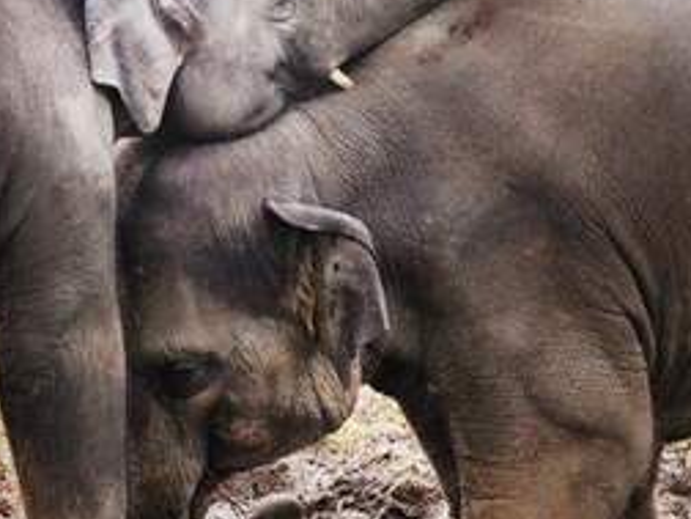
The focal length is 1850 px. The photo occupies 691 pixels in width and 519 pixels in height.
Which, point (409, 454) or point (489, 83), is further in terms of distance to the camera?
point (409, 454)

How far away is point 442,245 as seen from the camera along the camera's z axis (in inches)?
220

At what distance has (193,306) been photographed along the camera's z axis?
5660 millimetres

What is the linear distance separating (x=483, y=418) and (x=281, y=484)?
2715mm

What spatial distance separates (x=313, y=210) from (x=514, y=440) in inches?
35.7

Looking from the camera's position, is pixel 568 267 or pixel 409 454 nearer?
pixel 568 267

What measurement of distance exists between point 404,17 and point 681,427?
5.43 ft

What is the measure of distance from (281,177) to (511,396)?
975 millimetres

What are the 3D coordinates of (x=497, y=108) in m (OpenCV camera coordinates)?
(0.46, -0.46, 5.67)

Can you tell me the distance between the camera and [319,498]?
7.73m

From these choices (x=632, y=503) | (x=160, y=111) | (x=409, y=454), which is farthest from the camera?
(x=409, y=454)

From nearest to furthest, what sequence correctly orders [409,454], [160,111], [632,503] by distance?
[160,111] < [632,503] < [409,454]

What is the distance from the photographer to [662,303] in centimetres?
595

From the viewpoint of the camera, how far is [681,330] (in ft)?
19.7

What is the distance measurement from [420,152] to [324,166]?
1.01 feet

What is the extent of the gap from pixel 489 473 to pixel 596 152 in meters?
1.02

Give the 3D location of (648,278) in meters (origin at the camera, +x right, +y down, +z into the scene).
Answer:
(0.94, 0.06, 5.86)

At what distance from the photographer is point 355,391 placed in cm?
578

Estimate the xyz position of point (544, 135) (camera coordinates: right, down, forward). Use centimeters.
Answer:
(60, -37, 563)

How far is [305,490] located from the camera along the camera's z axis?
7967 millimetres

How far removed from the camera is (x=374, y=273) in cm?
546

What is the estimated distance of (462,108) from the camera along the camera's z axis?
5703 mm
